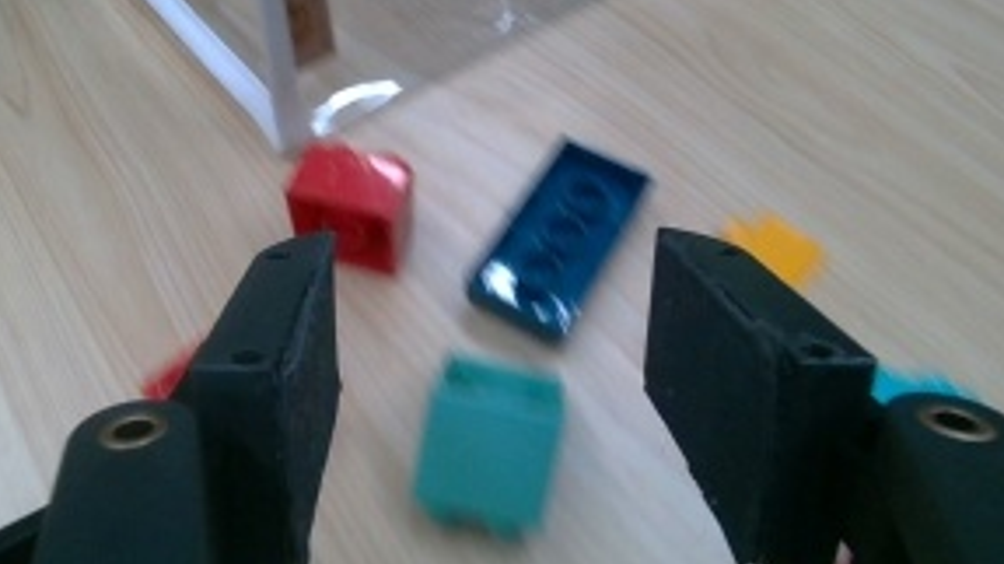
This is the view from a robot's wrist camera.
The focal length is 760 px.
> To pick up the teal brick at (495, 418), how wide is it across in cm? Round it. Just the number.
3
